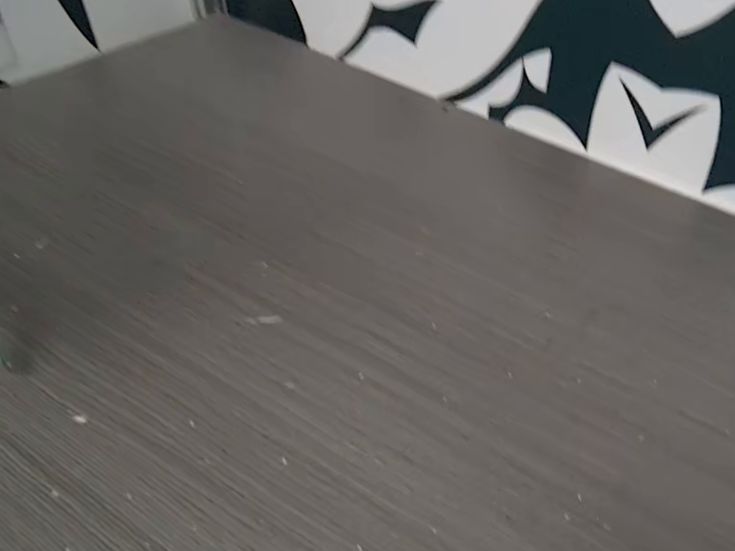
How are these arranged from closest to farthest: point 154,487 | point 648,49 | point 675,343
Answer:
point 154,487, point 675,343, point 648,49

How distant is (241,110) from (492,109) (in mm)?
251

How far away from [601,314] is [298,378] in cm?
20.9

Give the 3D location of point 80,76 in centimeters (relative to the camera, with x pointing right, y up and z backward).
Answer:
(-27.6, 18.2, -75.6)

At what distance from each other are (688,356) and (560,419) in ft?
0.356

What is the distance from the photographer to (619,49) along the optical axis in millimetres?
573

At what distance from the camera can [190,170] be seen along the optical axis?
607mm

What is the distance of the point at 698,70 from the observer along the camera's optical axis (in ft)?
1.736

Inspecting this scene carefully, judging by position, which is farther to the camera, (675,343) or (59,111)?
(59,111)

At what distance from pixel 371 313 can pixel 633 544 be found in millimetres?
227

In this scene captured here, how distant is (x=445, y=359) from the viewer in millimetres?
412

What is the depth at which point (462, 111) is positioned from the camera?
0.675 m

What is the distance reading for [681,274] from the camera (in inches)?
18.06

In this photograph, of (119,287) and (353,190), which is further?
(353,190)

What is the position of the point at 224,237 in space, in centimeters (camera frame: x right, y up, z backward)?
(-10.2, 2.4, -53.0)

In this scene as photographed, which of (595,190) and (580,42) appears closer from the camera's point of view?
(595,190)

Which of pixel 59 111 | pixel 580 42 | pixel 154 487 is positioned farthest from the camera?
pixel 59 111

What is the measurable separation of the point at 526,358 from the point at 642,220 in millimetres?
195

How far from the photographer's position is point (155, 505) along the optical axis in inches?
13.90

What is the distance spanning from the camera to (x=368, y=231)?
0.525m

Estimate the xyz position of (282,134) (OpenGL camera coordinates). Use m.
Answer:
(-0.072, 0.119, -0.650)

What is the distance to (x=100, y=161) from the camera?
24.55 inches

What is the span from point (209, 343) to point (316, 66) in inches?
16.56
